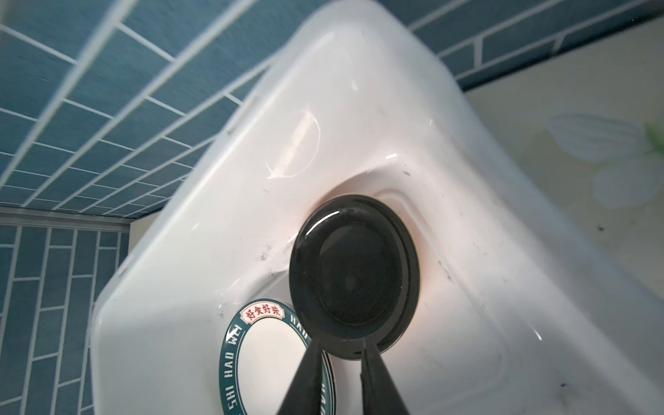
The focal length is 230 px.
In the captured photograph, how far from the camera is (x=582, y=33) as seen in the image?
0.606ft

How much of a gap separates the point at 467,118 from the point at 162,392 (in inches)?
15.68

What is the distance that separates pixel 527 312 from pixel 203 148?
40.2 cm

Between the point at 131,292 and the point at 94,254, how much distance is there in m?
0.490

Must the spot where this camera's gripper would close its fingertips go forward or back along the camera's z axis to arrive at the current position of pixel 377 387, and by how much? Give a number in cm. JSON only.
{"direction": "back", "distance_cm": 2.6}

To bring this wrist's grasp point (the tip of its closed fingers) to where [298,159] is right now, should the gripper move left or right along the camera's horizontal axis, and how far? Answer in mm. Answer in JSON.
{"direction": "left", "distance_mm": 34}

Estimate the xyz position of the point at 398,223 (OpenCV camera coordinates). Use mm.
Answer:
(52, 7, 203)

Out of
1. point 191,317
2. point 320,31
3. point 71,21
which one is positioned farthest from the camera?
point 191,317

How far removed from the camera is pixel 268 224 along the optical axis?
0.905ft

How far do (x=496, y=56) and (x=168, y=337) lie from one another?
18.49 inches

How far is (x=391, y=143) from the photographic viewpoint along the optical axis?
23.2 cm

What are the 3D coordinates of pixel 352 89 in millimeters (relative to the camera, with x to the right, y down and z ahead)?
(10, -84, 166)

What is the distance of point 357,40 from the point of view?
136mm

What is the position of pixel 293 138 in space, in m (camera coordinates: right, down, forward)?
(-0.036, -0.058, 0.190)

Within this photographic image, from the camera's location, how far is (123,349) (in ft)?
0.896

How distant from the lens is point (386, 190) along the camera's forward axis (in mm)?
256

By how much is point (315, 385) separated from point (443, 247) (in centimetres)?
18.7

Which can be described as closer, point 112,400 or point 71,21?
point 71,21

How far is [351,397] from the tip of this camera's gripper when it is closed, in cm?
20.5

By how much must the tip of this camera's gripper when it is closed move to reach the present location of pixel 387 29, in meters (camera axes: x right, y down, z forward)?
(0.026, -0.140, 0.026)

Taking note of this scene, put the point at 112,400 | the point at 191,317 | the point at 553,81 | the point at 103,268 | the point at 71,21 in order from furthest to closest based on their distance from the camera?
the point at 103,268 > the point at 191,317 > the point at 112,400 > the point at 553,81 > the point at 71,21

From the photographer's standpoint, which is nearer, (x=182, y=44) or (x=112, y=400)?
(x=182, y=44)

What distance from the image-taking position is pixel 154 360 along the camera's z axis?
11.34 inches

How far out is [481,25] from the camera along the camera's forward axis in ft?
0.568

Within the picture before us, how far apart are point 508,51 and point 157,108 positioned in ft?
1.115

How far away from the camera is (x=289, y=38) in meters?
0.184
